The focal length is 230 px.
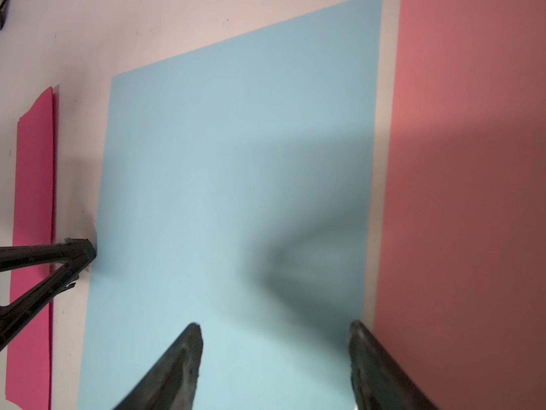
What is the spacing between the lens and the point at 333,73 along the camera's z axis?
0.352 feet

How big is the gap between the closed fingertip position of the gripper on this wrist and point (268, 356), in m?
0.028

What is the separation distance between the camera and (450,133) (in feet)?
0.285

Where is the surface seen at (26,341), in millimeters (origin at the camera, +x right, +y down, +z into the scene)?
(-245, 126, 229)

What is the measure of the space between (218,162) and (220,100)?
35mm

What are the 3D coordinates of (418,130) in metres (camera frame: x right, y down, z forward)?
(0.058, -0.028, 0.091)

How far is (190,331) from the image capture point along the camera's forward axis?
0.084m

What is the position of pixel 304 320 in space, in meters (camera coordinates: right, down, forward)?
(0.015, 0.050, 0.107)

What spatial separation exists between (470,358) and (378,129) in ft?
0.279

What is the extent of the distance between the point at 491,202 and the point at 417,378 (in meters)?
0.065

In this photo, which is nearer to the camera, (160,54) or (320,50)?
(320,50)

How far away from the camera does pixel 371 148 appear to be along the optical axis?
0.098 meters

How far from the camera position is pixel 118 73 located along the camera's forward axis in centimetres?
18.8

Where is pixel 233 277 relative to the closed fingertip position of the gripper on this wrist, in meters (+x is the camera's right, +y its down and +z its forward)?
(-0.026, -0.014, 0.029)

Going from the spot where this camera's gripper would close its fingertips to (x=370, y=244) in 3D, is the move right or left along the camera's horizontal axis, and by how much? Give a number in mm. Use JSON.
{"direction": "right", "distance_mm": 36}

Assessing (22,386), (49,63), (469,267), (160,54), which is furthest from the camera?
(49,63)

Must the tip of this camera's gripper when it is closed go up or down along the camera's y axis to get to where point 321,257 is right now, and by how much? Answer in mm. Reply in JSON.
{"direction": "up", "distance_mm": 28}

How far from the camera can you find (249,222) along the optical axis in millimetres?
122

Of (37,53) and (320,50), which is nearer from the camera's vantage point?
(320,50)

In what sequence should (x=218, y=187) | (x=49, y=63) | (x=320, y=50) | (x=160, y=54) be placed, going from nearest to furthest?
(x=320, y=50) < (x=218, y=187) < (x=160, y=54) < (x=49, y=63)

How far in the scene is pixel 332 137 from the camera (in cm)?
10.6

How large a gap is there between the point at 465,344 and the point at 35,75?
43.7cm

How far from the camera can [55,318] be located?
207 mm

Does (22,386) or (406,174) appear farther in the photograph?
(22,386)

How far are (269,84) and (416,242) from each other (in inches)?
3.87

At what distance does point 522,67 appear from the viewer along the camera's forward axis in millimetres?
79

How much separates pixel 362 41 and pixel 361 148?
45mm
